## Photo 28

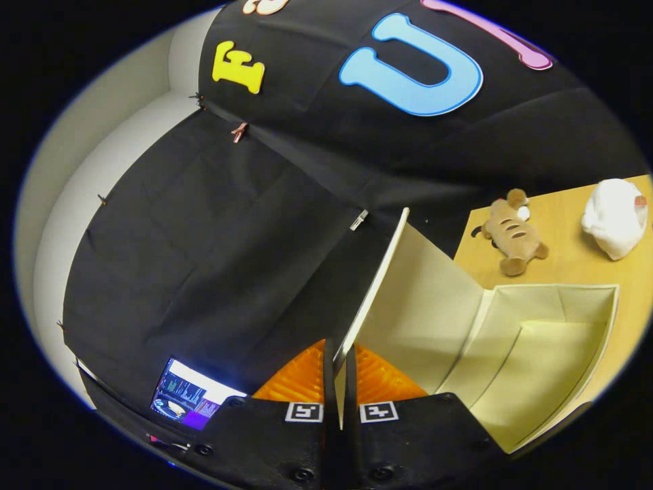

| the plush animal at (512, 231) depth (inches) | 14.9 |
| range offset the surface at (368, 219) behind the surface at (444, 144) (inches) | 18.6 |
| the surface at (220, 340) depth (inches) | 30.1 |
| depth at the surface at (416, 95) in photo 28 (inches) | 16.6 |
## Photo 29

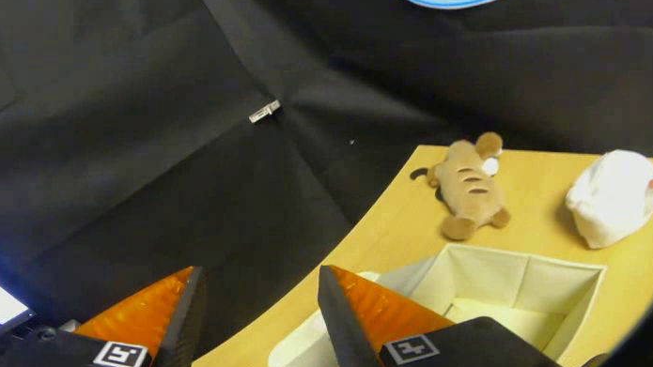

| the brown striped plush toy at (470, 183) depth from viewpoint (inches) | 20.4 |
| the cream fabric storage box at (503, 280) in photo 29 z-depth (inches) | 11.4 |
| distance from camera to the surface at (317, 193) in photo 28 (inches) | 38.7 |
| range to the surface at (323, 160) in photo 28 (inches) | 36.6 |
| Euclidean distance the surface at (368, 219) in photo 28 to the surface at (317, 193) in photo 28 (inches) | 10.6 |
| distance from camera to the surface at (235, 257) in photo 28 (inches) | 33.4 |
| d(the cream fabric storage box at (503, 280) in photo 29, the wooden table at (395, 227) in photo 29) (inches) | 13.5 |
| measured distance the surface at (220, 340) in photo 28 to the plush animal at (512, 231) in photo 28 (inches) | 42.0 |
